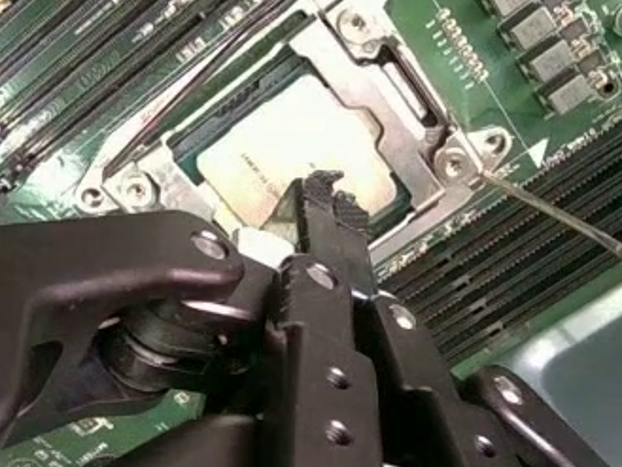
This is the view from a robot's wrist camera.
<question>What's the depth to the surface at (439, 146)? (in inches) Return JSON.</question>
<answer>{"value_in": 8}</answer>
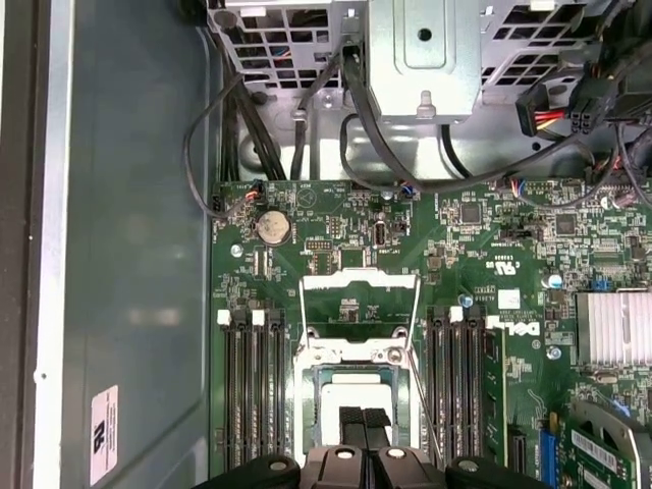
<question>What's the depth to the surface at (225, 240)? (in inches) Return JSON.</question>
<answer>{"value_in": 10}</answer>
